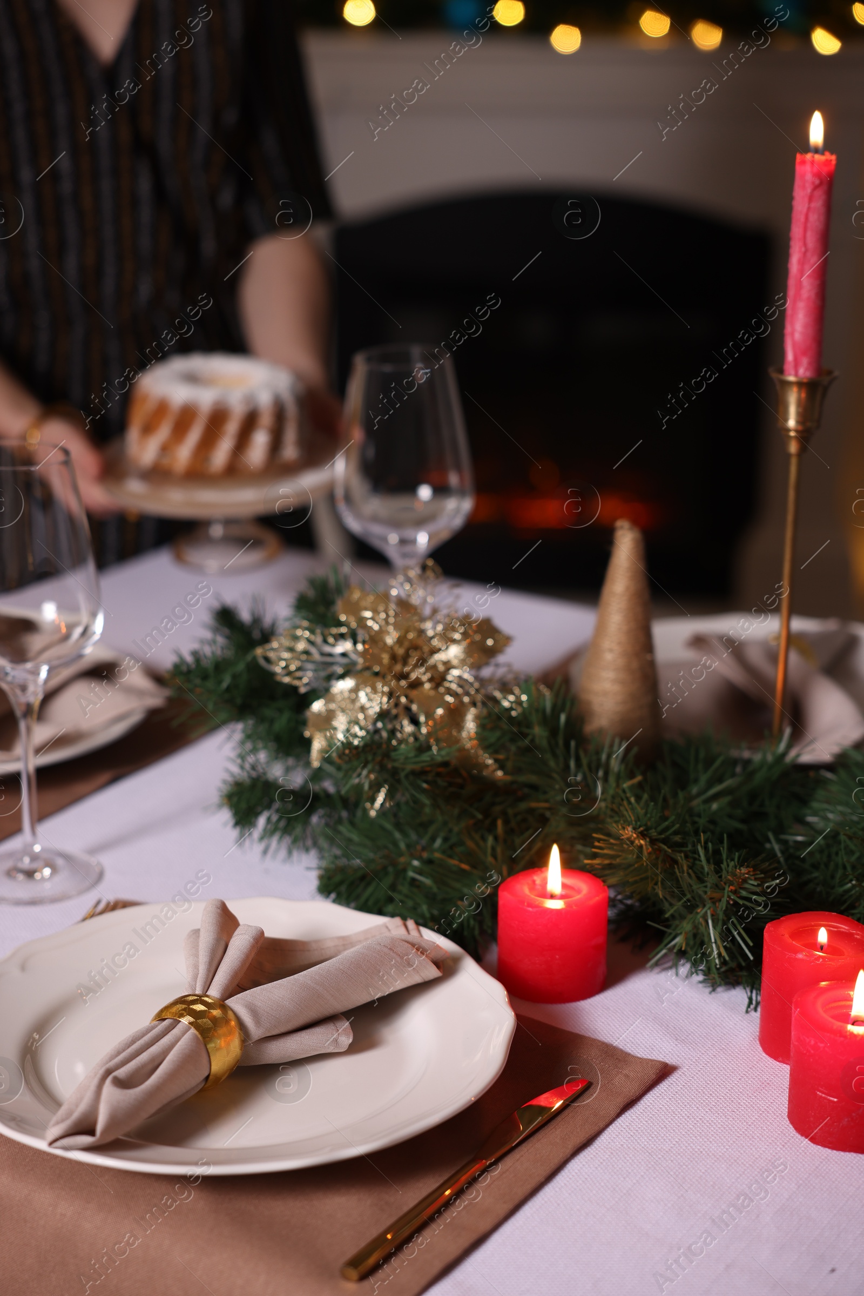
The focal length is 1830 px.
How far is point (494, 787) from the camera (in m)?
1.247
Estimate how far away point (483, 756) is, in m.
1.240
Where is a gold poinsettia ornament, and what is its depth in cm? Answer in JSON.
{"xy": [389, 674], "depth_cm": 128.0}
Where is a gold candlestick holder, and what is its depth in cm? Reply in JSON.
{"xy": [797, 440], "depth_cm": 122.7}
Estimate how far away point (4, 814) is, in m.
1.353
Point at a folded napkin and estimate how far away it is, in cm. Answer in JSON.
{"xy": [255, 1008], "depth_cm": 101.6}
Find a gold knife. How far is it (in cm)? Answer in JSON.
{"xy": [464, 1173], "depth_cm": 97.3}
